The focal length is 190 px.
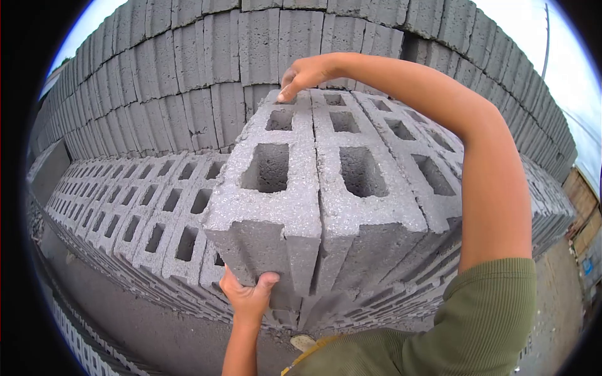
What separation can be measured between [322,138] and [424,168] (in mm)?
163

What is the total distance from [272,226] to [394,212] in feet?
0.345

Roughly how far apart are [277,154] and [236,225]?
11.7 cm

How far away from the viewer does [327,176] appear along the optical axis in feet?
0.615

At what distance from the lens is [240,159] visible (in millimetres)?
190

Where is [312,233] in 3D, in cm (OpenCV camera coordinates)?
(-0.7, 3.0, 14.0)

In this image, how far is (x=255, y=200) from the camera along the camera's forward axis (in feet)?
0.502

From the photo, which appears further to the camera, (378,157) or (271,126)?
(271,126)

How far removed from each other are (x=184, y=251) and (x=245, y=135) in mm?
304

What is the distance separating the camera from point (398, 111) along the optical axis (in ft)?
1.206

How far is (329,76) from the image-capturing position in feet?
0.779

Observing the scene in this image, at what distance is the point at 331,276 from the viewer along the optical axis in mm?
207

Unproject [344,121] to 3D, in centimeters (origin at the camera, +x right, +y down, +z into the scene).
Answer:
(3.9, -12.7, 32.8)

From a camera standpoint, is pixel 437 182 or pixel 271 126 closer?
pixel 437 182

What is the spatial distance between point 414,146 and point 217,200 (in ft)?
0.862

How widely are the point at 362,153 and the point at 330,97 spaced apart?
23.3 centimetres

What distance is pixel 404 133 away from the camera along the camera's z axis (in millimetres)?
322

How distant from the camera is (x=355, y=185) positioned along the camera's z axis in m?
0.284

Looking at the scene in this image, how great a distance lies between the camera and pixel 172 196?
1.323 ft

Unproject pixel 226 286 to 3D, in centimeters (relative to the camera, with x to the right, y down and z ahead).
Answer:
(-12.5, 12.4, 20.8)
